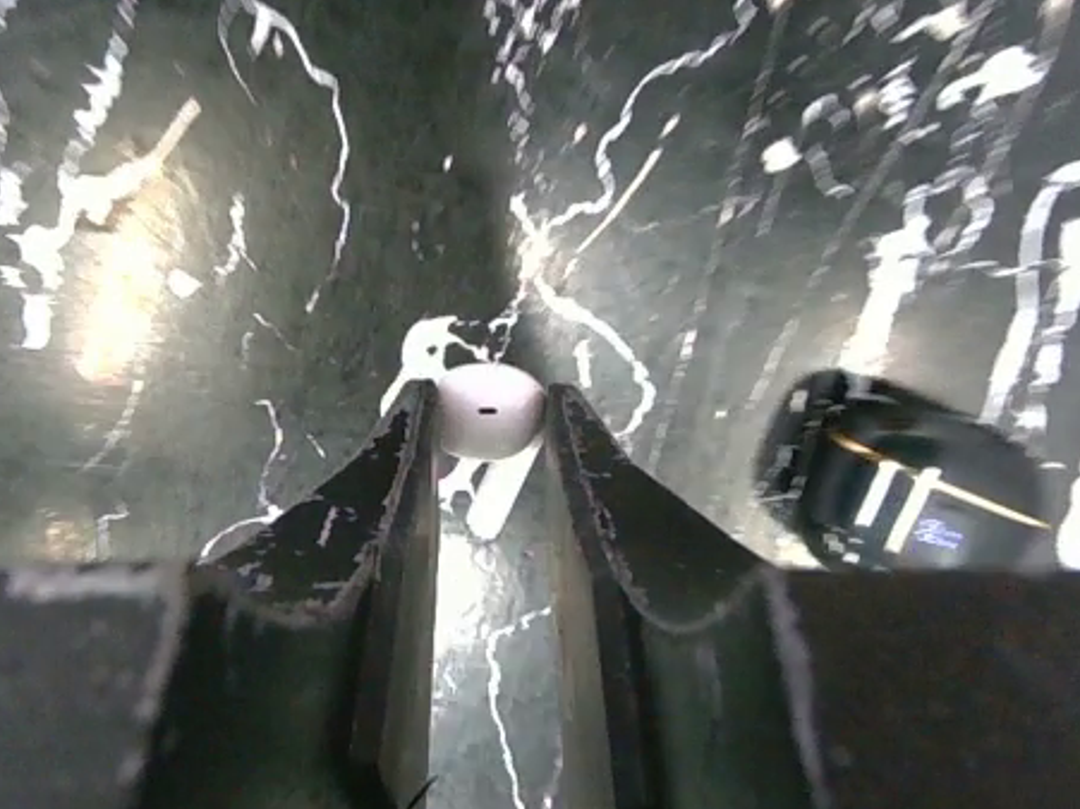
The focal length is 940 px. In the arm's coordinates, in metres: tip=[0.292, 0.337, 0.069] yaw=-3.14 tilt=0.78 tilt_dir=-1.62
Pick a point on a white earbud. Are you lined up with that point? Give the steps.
White earbud: pixel (489, 408)
Going straight down, the gripper lands at: (493, 407)
Gap right in the picture ≈ -0.001 m
Gap up in the picture ≈ 0.002 m
Picture right, in the arm's axes = (cos(yaw), sin(yaw)) = (cos(-3.14), sin(-3.14)) = (-1.000, -0.002)
Picture up, in the arm's axes = (-sin(yaw), cos(yaw)) = (0.002, -1.000)
Move = gap right × picture right + gap up × picture up = -0.001 × (-1.000, -0.002) + 0.002 × (0.002, -1.000) = (0.001, -0.002) m
New position = tip + move = (0.292, 0.337) + (0.001, -0.002) = (0.293, 0.335) m
Distance to move = √(0.001² + (-0.002)²) = 0.002 m
Lined up (within 0.02 m)? 0.002 < 0.02, so yes
